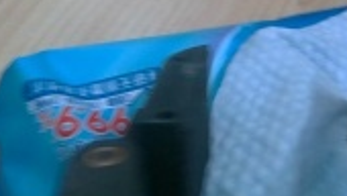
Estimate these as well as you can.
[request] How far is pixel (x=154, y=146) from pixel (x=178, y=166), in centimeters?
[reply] Approx. 0.5 centimetres
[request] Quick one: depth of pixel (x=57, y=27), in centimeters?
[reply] Approx. 21.1 centimetres
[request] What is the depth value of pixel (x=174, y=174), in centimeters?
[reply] Approx. 7.7 centimetres
